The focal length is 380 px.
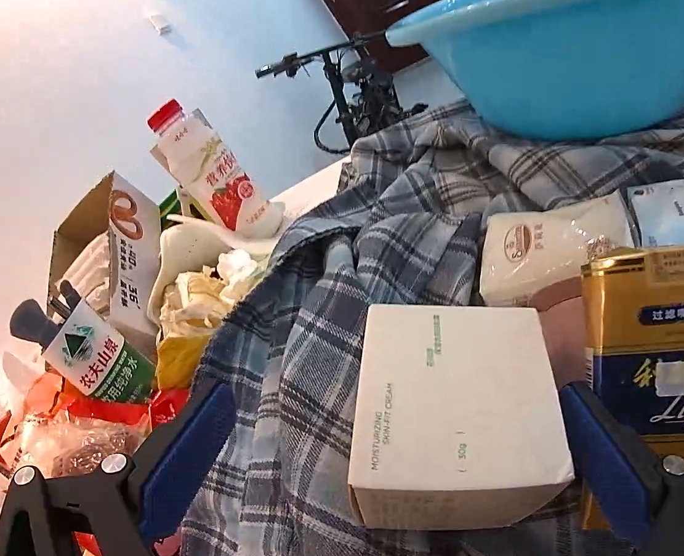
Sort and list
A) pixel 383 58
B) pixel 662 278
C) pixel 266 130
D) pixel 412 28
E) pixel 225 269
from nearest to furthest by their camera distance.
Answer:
1. pixel 662 278
2. pixel 412 28
3. pixel 225 269
4. pixel 266 130
5. pixel 383 58

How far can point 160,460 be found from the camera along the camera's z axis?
0.070 m

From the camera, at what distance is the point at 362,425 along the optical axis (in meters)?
0.087

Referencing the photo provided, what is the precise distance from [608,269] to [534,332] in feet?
0.098

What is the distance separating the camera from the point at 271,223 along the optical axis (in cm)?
41.1

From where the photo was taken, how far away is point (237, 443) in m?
0.183

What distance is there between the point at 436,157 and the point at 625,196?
0.174m

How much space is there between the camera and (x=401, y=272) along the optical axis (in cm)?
19.7

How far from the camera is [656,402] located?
0.237ft

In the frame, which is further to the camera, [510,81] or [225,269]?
[225,269]

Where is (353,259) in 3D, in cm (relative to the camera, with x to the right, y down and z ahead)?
(0.6, -1.0, 20.4)

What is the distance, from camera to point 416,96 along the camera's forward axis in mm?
2765

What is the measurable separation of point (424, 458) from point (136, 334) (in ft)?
1.048

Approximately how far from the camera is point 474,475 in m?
0.074

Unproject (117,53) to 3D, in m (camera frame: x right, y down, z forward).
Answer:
(-0.675, -0.632, 0.810)

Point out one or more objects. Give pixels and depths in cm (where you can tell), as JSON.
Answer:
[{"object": "blue plastic basin", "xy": [567, 47], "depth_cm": 15.1}, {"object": "water bottle", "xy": [93, 361]}, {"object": "strawberry milk bottle", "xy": [210, 176], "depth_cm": 36.3}, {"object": "white cream box", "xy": [456, 416], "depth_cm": 8.6}, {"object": "torn carton", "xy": [117, 244], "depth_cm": 34.5}, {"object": "gold cigarette pack", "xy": [678, 361], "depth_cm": 6.9}]

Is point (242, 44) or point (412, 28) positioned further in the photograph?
point (242, 44)

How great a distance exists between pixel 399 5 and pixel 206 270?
381.9cm
